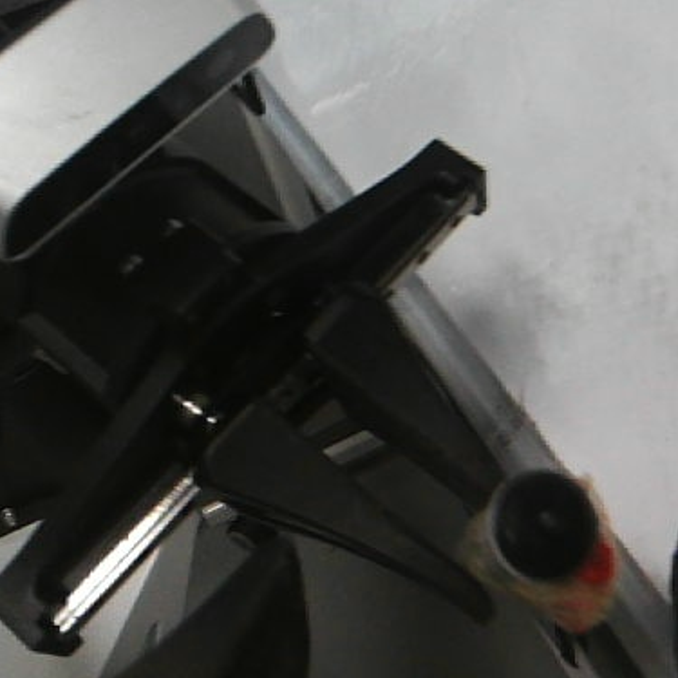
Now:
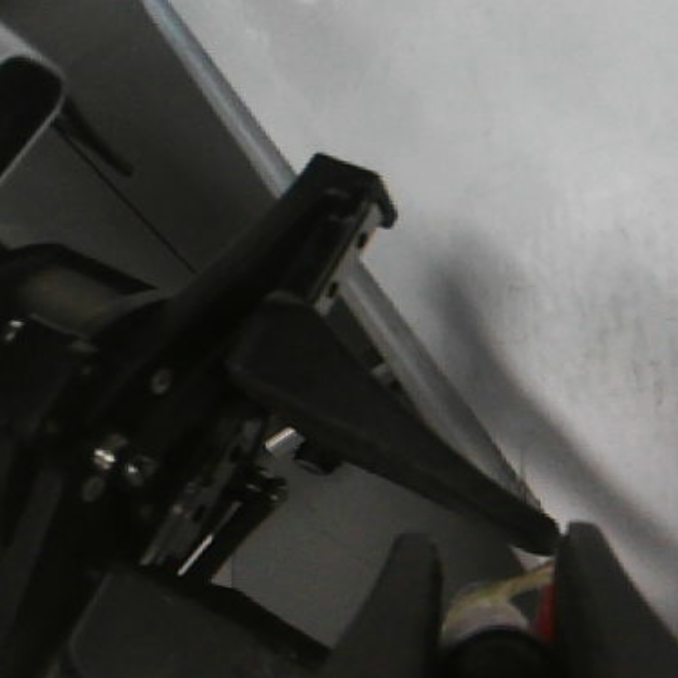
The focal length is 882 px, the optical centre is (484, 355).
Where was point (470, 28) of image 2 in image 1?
[532, 7]
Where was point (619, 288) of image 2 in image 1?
[644, 209]
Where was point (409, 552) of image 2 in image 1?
on the gripper
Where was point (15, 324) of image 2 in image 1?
moved
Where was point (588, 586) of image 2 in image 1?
on the gripper
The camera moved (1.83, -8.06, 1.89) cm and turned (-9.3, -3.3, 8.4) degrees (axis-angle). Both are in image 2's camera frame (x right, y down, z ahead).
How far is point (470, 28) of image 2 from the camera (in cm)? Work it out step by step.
Same point in image 1: (532, 7)
Lens distortion: small
With the camera's turn undone = (532, 7) rotated by (9.3, 3.3, -8.4) degrees = (522, -180)
Disparity in y = -180 − 28 = -208 px
Pixels from centre = -180 − 355 = -535 px
Depth = (focal length × move down − pixels from centre × move ahead) ÷ disparity = (882 × (-8.06) − (-535) × 1.89) ÷ (-208) = (-7108.92 − (-1011.15)) ÷ (-208) = -6097.77 ÷ (-208) = 29.3 cm
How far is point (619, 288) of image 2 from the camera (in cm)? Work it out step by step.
Same point in image 1: (644, 209)
Lens distortion: small
With the camera's turn undone = (644, 209) rotated by (9.3, 3.3, -8.4) degrees = (670, 27)
Disparity in y = 27 − 288 = -261 px
Pixels from centre = 27 − 355 = -328 px
Depth = (focal length × move down − pixels from centre × move ahead) ÷ disparity = (882 × (-8.06) − (-328) × 1.89) ÷ (-261) = (-7108.92 − (-619.92)) ÷ (-261) = -6489 ÷ (-261) = 24.9 cm
